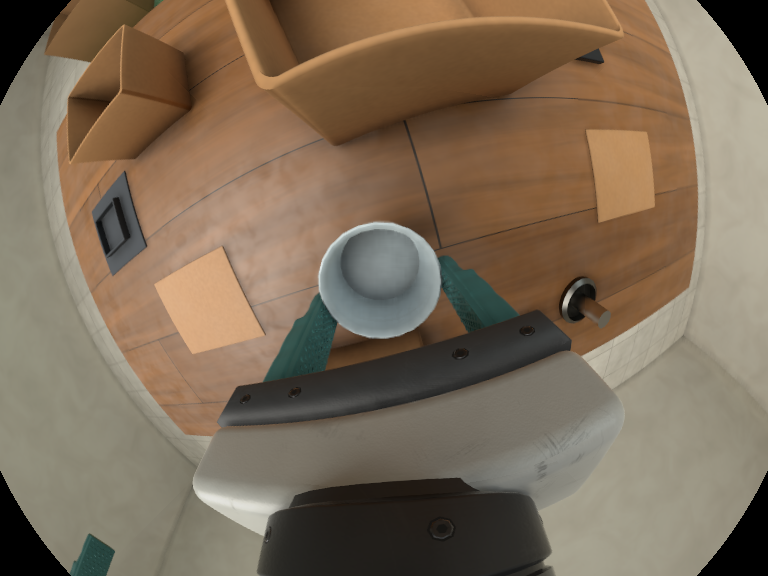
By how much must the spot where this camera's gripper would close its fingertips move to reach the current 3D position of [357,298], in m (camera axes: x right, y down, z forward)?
(-0.022, 0.008, 0.022)

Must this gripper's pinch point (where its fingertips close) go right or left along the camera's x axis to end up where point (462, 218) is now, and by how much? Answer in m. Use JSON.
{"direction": "right", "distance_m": 0.078}

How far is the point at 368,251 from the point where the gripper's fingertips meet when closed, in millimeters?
36

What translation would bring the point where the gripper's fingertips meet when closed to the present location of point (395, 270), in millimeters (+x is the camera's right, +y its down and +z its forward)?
(9, -15, 22)

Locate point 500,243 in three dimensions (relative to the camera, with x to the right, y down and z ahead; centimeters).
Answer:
(12.5, -4.8, 25.4)

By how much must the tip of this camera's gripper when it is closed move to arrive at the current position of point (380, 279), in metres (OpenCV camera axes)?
(-0.004, -0.008, 0.025)

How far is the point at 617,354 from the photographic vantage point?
1.403 m

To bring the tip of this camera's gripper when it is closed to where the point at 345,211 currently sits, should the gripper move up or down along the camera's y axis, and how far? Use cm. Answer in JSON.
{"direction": "up", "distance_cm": 7.5}

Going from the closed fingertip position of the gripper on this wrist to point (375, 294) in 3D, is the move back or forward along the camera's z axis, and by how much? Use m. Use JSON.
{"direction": "forward", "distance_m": 0.030}

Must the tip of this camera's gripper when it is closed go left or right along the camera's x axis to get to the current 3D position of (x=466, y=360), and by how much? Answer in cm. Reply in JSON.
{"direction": "right", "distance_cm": 2.1}

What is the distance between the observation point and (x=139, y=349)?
0.306 metres

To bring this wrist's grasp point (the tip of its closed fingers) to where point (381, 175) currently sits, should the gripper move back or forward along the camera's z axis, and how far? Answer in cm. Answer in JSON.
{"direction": "forward", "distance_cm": 4.1}

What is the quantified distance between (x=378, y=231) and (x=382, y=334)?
0.079 m

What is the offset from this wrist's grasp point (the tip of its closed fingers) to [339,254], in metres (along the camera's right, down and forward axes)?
(-0.034, -0.026, 0.005)

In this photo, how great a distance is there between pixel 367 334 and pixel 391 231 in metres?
0.081

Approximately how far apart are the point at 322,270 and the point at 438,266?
0.238 feet

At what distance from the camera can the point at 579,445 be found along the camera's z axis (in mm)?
31

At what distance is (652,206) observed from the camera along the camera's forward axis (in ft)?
0.738

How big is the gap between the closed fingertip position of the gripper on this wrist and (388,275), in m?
0.027

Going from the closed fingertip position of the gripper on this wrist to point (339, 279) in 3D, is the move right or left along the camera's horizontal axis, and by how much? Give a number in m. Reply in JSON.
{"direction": "left", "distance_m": 0.035}
